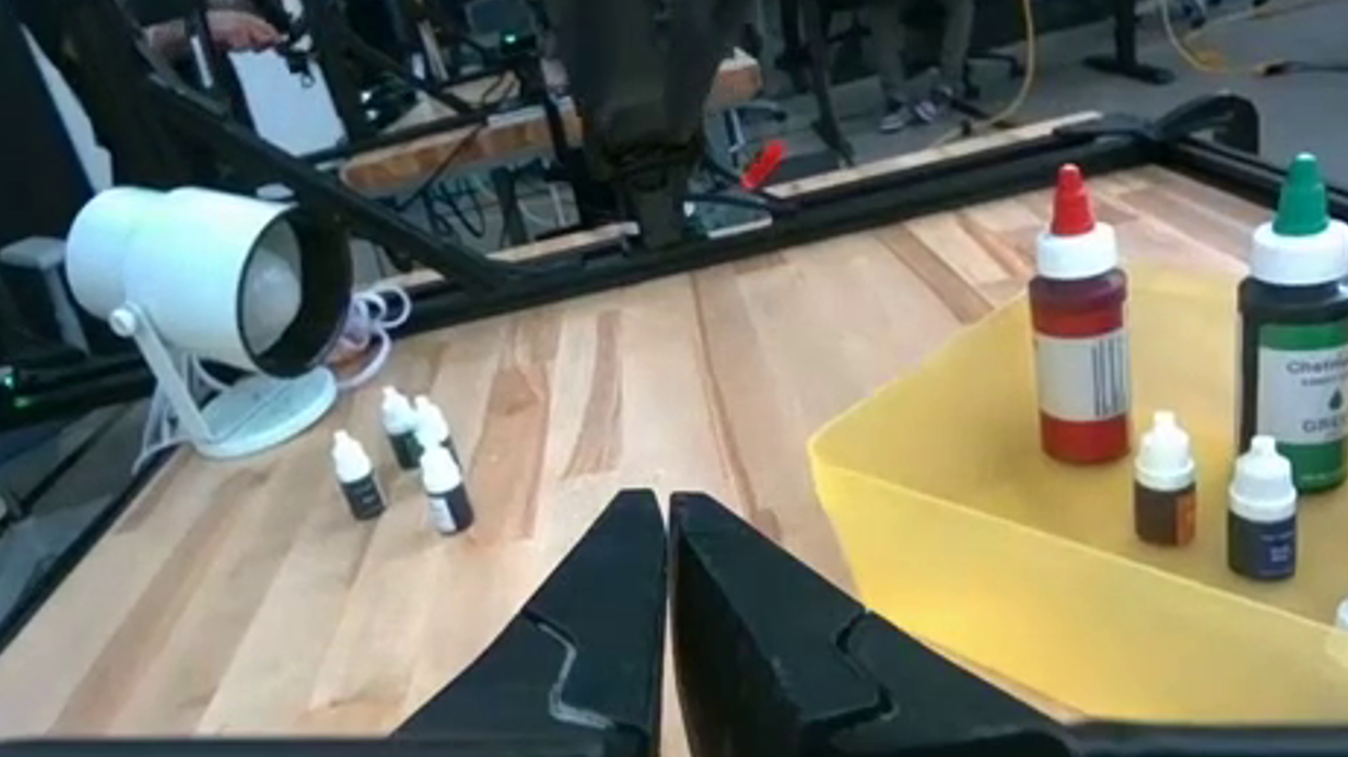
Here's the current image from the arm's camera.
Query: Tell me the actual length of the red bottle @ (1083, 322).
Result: 12.1 centimeters
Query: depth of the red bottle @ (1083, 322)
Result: 36.0 centimeters
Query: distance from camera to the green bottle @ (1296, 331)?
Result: 31.1 centimeters
